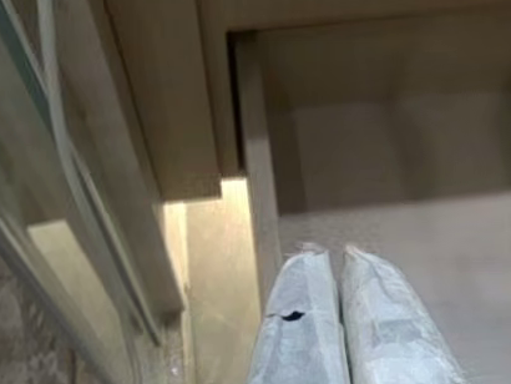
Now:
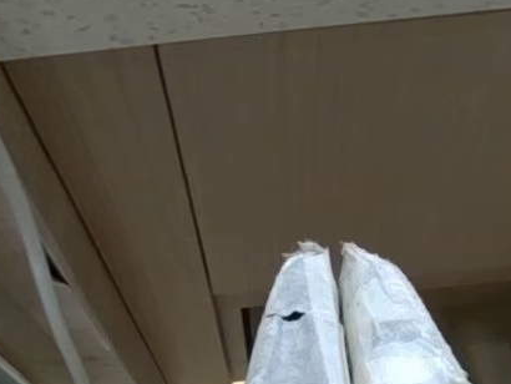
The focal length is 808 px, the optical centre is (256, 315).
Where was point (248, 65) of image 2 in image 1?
out of view
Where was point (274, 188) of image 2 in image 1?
out of view
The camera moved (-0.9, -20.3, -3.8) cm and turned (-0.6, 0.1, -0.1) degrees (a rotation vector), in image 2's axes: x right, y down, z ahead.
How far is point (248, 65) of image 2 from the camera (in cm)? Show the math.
Match in image 1: out of view, so can't triangulate
Depth by eye ≈ 31.0 cm
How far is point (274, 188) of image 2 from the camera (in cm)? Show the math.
Match in image 1: out of view, so can't triangulate
Depth by eye ≈ 40.7 cm
